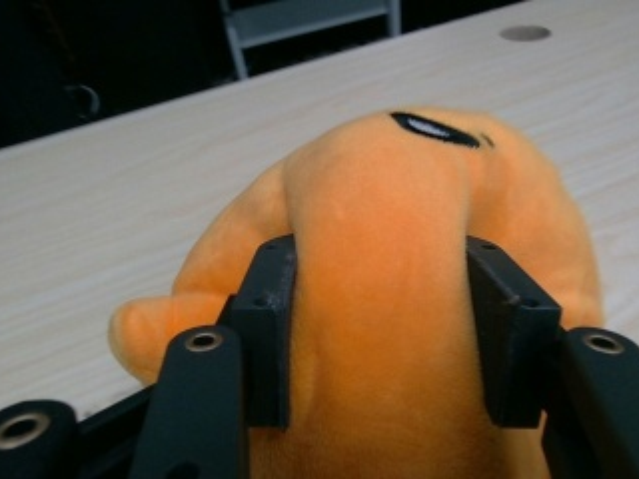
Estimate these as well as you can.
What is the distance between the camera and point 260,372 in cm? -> 7.4
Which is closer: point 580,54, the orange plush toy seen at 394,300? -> orange plush toy seen at 394,300
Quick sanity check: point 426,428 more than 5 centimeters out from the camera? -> yes
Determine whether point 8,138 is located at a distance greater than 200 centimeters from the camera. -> no
